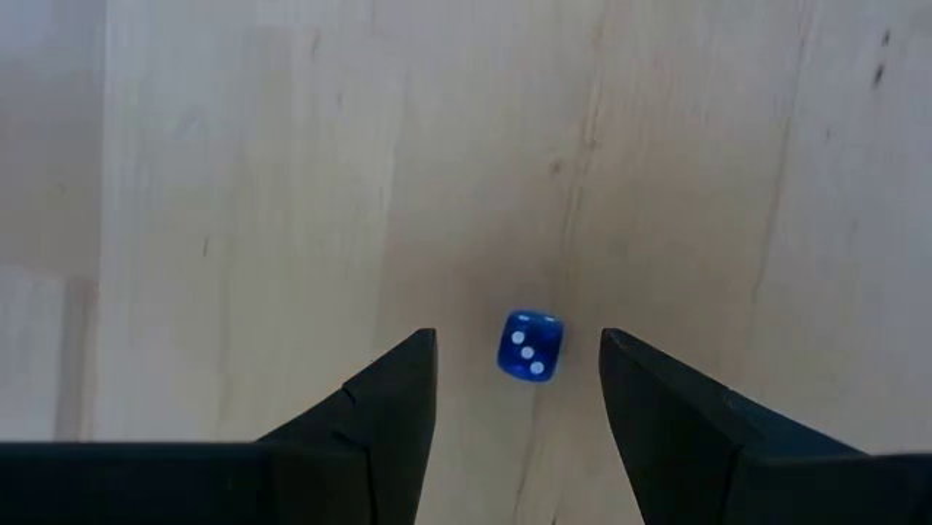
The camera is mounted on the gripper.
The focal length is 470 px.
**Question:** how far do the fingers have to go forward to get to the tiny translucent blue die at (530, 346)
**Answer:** 1.1 cm

